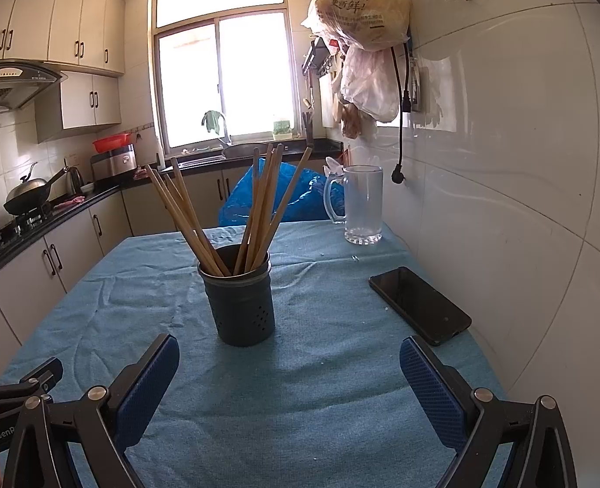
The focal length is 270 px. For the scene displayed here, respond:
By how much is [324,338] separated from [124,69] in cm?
248.5

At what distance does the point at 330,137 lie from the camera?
5.807ft

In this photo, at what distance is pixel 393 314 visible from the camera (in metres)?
0.337

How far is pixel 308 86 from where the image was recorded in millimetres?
1693

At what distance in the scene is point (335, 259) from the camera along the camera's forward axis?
18.89 inches

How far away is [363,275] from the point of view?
0.429m

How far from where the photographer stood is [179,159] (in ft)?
6.220

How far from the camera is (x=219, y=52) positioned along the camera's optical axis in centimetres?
167.3

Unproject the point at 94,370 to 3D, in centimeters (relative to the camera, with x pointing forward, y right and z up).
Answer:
(24.0, -26.3, -15.9)

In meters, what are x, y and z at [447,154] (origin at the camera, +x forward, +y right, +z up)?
(0.484, 0.312, 0.192)

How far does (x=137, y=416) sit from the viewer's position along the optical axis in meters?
0.059

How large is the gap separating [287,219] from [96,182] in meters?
1.569

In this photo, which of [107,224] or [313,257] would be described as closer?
[313,257]

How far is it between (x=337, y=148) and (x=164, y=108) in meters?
1.501

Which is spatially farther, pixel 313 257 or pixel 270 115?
pixel 270 115

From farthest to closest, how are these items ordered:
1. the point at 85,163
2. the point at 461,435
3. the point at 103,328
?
1. the point at 85,163
2. the point at 103,328
3. the point at 461,435

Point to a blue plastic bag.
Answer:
[298, 193]

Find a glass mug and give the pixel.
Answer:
[359,204]

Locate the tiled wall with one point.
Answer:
(533, 176)

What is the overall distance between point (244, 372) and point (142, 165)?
7.210ft

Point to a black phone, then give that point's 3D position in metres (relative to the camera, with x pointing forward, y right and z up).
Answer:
[417, 304], at (0.337, 0.162, -0.082)
